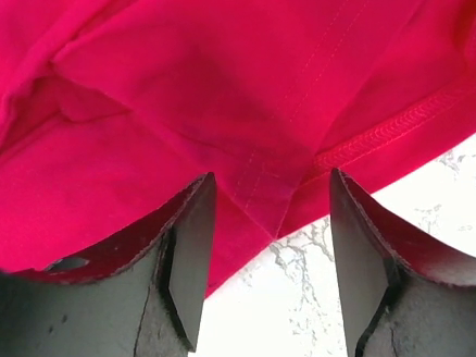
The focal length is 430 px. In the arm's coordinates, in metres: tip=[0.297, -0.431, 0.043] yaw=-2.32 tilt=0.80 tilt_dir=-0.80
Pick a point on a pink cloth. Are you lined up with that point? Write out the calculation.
Pink cloth: pixel (140, 29)
Where the gripper would land, going straight down: (270, 178)
Gap right in the picture ≈ -0.044 m
Gap up in the picture ≈ 0.053 m
Picture right, in the arm's axes = (cos(yaw), sin(yaw)) = (cos(-2.32), sin(-2.32)) = (-0.681, -0.732)
Picture up, in the arm's axes = (-sin(yaw), cos(yaw)) = (0.732, -0.681)
Move = gap right × picture right + gap up × picture up = -0.044 × (-0.681, -0.732) + 0.053 × (0.732, -0.681) = (0.069, -0.004) m
Target = tip + move = (0.297, -0.431) + (0.069, -0.004) = (0.366, -0.435) m
Distance to move = √(0.069² + (-0.004)²) = 0.069 m
Lined up (within 0.02 m)? 0.069 ≥ 0.02, so no
